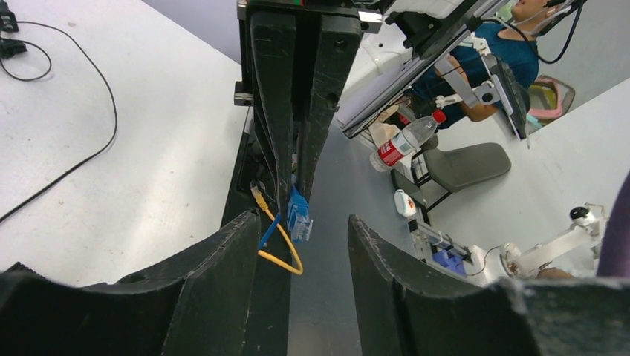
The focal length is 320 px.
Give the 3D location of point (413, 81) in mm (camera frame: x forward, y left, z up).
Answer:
(784, -245, 247)

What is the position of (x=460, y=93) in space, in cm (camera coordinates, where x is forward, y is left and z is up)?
(80.4, -37.0, 22.2)

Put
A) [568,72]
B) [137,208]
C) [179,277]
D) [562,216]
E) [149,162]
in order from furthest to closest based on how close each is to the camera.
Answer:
[568,72], [562,216], [149,162], [137,208], [179,277]

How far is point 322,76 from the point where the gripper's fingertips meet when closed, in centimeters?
8.3

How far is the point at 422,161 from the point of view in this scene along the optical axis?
2.41 m

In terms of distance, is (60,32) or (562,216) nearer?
(60,32)

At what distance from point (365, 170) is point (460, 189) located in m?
1.79

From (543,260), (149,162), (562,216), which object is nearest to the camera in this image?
(149,162)

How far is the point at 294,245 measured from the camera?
567 millimetres

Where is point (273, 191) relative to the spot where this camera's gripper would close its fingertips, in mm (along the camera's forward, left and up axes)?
(442, 67, -1)

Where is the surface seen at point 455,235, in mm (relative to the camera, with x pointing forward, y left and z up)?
(2403, -1064, -401)

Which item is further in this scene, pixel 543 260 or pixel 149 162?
pixel 543 260

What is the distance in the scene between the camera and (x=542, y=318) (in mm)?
31

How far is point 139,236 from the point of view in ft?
1.33

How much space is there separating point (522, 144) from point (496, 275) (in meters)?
1.83

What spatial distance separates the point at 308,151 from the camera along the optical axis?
0.20 metres

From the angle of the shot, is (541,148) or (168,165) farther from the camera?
(541,148)

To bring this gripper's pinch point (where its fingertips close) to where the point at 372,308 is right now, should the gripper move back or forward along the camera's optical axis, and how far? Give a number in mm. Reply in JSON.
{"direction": "back", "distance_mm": 71}

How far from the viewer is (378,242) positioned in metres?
0.10

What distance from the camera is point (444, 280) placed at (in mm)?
72

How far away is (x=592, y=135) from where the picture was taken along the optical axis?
2.01 m

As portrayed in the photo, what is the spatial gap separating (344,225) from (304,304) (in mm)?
220

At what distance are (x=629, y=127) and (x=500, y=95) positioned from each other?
2.00 meters

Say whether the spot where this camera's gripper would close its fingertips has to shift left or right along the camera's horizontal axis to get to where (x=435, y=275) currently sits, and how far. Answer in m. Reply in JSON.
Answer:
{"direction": "right", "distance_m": 0.034}

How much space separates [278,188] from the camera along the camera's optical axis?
0.20 m

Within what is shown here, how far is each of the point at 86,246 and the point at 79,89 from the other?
24.3 cm

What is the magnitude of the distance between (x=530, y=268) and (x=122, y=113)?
1.06m
